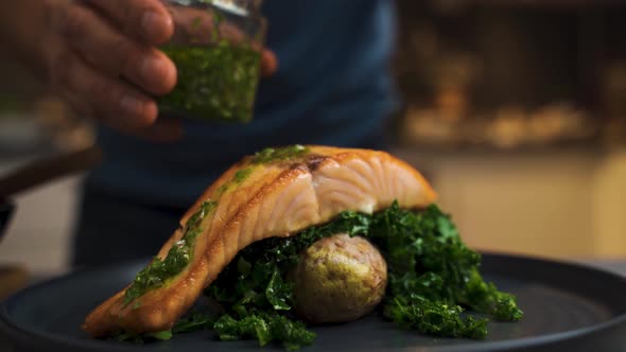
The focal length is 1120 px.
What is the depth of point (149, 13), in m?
0.465
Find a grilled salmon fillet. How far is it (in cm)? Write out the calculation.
Position in the image: (255, 218)
Edges: (83, 327), (388, 155)
Apparent size = √((388 − 83)² + (327 − 155)²) = 350 px
Actual size ≈ 13.5 cm
Depth = focal length × actual size / apparent size = 1120 × 13.5 / 350 = 43.2 cm
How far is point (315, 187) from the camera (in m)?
0.440
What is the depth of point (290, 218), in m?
0.430
